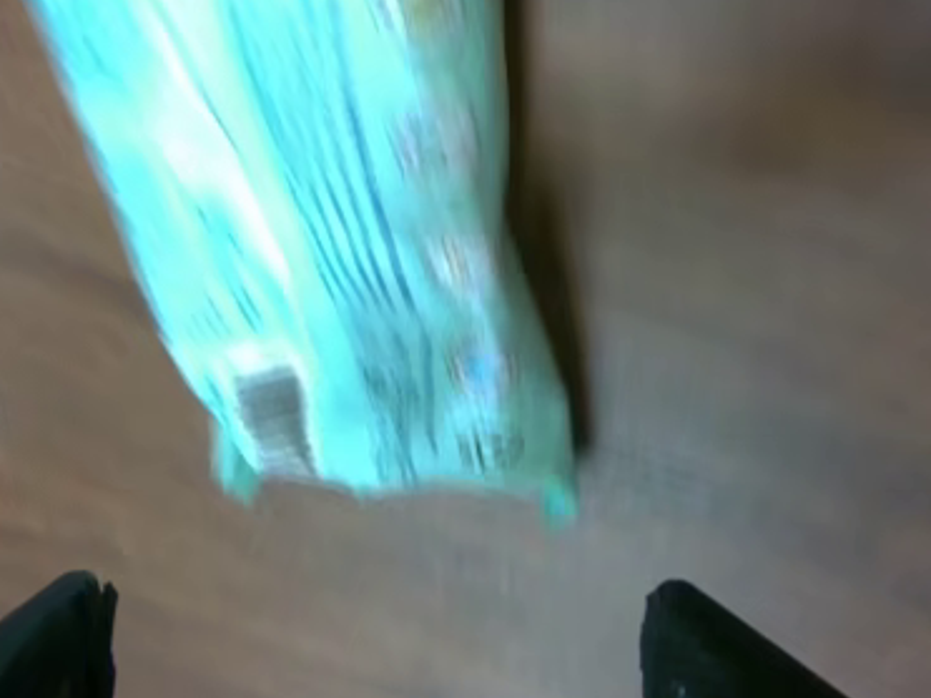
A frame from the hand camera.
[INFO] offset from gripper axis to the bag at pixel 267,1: Left 18 millimetres, up 65 millimetres.
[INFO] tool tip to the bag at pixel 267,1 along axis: 46 millimetres.
